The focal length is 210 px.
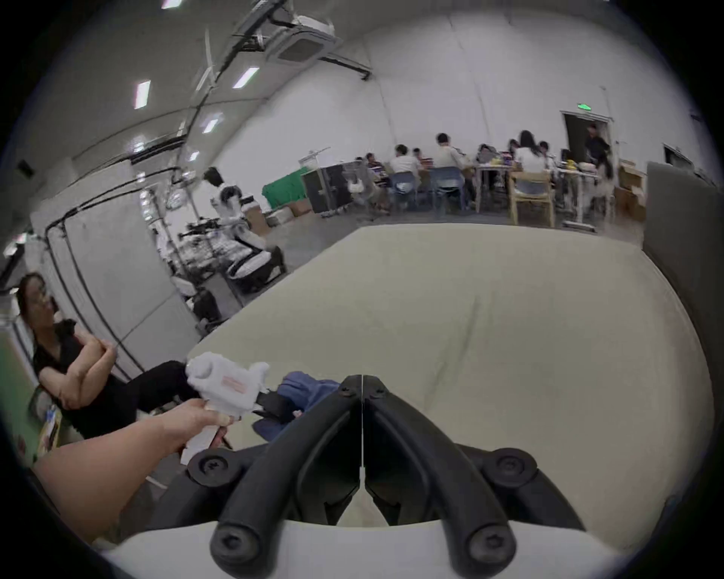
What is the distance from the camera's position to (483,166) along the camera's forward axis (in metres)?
2.596

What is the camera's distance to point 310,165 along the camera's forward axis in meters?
7.029

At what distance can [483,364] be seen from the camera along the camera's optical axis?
408 millimetres

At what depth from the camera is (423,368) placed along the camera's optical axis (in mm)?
452

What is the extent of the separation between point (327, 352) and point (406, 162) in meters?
3.334

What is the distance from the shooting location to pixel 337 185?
201.88 inches

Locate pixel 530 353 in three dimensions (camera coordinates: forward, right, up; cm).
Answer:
(38.1, 38.9, -14.6)

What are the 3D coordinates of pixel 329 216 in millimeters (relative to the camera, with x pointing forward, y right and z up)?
(5454, -872, 1940)

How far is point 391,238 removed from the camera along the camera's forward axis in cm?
123.6

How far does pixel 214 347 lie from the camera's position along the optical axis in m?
0.731

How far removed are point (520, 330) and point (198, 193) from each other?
9833mm

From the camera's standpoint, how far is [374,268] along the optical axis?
3.099 feet

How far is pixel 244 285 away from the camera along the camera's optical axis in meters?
2.277

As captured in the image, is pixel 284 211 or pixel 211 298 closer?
pixel 211 298

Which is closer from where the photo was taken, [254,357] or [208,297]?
[254,357]

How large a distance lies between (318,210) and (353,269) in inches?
192.71

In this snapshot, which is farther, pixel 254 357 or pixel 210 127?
pixel 210 127

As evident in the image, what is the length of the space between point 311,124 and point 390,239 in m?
7.492

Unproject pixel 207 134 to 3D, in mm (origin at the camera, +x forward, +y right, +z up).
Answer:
(5808, -6390, 6450)

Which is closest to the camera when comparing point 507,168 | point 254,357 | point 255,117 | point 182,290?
point 254,357

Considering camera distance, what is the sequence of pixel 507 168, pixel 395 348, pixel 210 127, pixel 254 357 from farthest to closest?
pixel 210 127 → pixel 507 168 → pixel 254 357 → pixel 395 348

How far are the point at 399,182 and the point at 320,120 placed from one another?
16.591ft

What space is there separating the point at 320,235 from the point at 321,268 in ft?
10.006
